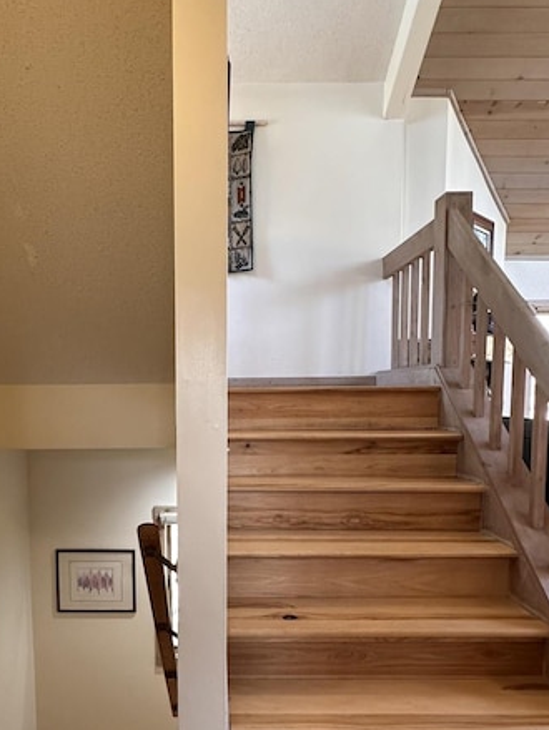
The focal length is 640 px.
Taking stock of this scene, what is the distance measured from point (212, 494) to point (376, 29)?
3.55 meters

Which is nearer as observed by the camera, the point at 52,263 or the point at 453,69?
the point at 52,263

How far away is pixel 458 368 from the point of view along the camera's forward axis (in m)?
3.04

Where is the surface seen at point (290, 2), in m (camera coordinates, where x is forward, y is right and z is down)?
(3.95, 0.05, -2.00)

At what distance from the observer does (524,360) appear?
2284 millimetres

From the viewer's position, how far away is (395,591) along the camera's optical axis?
82.0 inches

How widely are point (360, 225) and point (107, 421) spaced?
7.38 ft

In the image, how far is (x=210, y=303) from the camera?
1.36m

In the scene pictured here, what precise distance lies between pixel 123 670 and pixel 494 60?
419cm

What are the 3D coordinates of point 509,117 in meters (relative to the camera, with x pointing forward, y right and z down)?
(4.22, 1.35, -1.42)

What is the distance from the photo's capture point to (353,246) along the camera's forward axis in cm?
429

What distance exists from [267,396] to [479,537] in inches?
43.4

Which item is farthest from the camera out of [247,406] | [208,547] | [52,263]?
[247,406]

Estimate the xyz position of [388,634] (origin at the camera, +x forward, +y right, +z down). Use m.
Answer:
(1.80, 0.32, 0.77)

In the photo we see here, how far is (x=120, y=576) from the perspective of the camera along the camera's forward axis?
12.5ft

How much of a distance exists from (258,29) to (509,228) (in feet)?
7.36

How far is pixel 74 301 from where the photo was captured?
235 centimetres

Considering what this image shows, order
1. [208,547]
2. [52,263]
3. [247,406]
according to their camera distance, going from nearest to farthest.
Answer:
[208,547]
[52,263]
[247,406]

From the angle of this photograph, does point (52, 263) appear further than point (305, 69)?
No

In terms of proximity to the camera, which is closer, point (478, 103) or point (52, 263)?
point (52, 263)

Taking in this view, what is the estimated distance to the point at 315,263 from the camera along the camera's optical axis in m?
4.26

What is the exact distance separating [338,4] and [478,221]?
4.81ft

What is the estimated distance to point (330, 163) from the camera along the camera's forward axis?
14.1 feet
